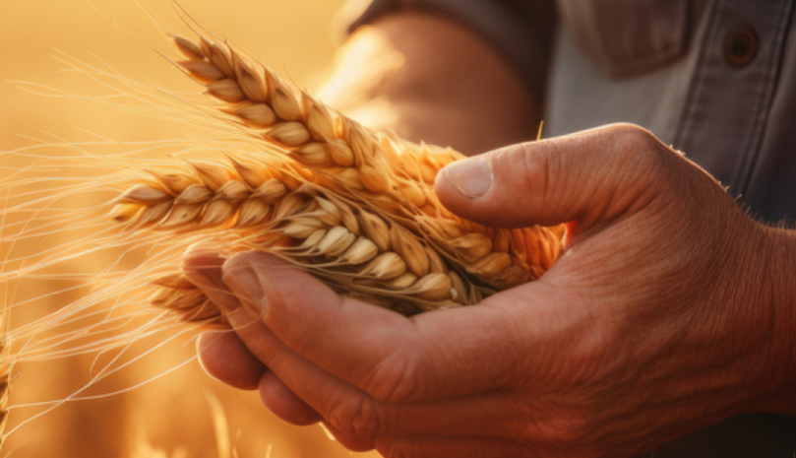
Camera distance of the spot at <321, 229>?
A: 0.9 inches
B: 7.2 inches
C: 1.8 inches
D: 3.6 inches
B: 7.2 inches
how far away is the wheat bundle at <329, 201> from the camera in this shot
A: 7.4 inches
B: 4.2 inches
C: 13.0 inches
A: 7.4 inches
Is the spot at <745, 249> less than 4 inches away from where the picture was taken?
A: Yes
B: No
B: No
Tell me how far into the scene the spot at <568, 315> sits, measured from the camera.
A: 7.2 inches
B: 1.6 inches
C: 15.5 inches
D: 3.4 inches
A: 7.2 inches
